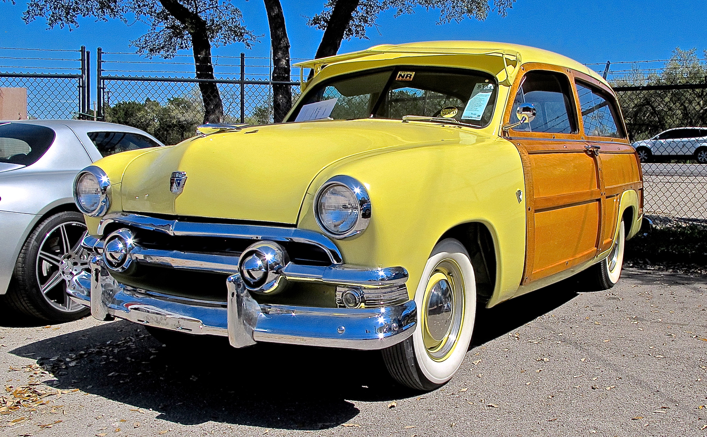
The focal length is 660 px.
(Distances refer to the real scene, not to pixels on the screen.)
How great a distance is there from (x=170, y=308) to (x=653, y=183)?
42.3 feet

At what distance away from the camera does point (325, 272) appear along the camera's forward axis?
99.4 inches

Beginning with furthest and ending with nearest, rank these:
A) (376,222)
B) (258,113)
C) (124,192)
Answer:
(258,113) → (124,192) → (376,222)

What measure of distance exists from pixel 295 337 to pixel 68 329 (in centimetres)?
236

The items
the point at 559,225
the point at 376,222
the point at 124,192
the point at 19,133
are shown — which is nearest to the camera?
the point at 376,222

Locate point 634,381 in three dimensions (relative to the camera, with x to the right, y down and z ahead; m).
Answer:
(1.41, 0.82, 3.31)

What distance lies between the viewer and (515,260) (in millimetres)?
3400

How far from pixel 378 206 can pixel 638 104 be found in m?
8.64

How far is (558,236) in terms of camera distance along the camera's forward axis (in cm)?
383

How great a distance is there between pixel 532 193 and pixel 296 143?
1.33m

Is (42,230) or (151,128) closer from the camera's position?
(42,230)

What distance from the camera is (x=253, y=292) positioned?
2.66 metres

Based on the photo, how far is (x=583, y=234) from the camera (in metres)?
4.20

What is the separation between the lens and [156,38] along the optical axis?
11977 millimetres

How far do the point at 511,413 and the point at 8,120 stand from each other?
4503mm

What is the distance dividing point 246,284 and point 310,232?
1.06 feet

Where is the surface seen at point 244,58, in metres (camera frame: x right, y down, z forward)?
(-1.44, -2.11, 8.69)

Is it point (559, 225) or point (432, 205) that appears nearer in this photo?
point (432, 205)

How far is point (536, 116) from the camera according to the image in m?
4.05

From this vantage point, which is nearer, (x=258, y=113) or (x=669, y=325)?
(x=669, y=325)

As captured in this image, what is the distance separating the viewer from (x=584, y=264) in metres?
4.40

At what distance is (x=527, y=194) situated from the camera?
3.48 metres

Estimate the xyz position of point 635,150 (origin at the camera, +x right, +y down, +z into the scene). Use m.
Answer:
(2.43, -0.59, 5.70)
